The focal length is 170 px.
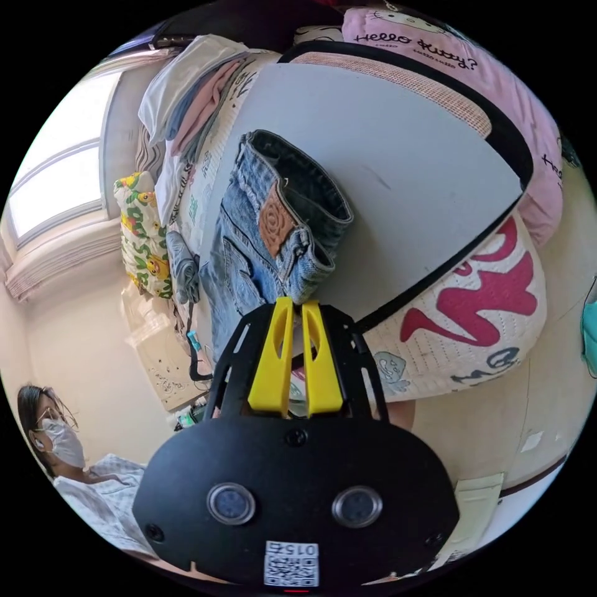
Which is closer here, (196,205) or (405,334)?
(405,334)

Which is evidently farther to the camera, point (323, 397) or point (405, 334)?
point (405, 334)

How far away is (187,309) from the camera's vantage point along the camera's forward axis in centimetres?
100.5

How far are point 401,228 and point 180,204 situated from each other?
0.74m

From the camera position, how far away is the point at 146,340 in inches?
56.70

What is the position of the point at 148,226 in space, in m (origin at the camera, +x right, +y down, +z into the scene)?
(-0.938, -0.481, 0.798)

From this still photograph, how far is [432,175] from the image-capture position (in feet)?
0.30

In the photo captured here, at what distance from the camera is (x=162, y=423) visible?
1229 mm

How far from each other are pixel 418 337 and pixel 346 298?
0.292 feet

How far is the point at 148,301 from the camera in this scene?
156.1cm

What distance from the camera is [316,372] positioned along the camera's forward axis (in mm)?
71

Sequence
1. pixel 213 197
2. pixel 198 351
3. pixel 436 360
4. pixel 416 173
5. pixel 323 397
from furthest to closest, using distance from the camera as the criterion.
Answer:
1. pixel 198 351
2. pixel 213 197
3. pixel 436 360
4. pixel 416 173
5. pixel 323 397

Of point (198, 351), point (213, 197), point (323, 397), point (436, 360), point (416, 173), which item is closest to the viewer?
point (323, 397)

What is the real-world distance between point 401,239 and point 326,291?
0.342ft

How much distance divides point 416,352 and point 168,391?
2.10 meters

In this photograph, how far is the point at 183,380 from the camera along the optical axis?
58.19 inches

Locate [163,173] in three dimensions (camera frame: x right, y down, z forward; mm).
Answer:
(-517, -501, 439)

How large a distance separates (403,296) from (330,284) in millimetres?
83

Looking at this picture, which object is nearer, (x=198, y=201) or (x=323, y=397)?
(x=323, y=397)

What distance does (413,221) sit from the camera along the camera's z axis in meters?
0.12

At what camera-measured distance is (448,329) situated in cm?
12.5

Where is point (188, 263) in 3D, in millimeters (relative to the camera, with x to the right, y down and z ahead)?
(-369, -134, 516)

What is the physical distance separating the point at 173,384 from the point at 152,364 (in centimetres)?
31.0
